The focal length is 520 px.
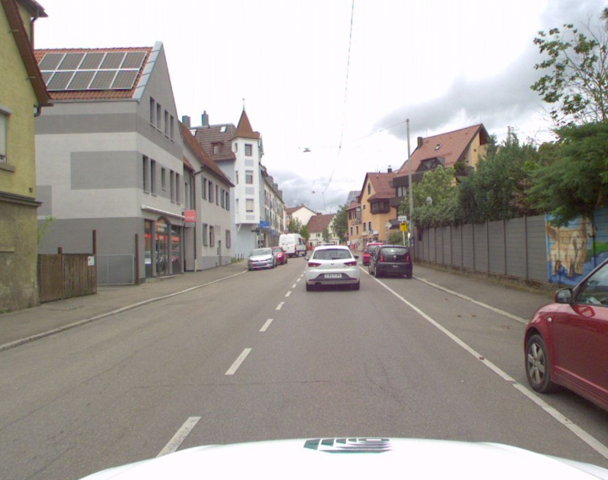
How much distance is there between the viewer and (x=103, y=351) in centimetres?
840

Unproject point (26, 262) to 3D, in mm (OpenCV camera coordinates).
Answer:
(-7378, 595, 14670)

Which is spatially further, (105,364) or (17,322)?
(17,322)

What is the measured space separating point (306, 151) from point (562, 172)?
2692 centimetres

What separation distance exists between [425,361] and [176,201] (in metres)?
24.5

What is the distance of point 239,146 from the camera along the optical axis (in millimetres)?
57685

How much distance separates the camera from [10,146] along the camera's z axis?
1413cm

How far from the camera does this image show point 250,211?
5823cm

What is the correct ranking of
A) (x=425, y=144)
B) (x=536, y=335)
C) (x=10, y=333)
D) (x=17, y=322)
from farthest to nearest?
(x=425, y=144)
(x=17, y=322)
(x=10, y=333)
(x=536, y=335)

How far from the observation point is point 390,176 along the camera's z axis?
78955 mm

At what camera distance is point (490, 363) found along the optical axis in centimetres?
647

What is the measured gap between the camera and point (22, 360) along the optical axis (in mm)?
8328

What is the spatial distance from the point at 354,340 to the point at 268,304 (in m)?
5.55

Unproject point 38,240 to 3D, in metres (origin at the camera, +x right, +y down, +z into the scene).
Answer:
(-7.61, 0.02, 15.81)

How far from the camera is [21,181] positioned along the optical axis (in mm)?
14549

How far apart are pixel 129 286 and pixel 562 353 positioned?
20.7 m

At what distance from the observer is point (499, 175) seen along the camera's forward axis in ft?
53.8

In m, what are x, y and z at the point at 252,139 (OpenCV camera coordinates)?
(-5.44, -10.96, 58.39)

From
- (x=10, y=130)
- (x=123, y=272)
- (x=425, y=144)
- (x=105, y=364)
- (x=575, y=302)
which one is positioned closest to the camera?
(x=575, y=302)

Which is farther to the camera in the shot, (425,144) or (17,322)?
(425,144)

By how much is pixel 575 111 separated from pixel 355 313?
7.75 metres

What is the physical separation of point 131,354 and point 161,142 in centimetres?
2053

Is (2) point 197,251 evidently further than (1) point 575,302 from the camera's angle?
Yes
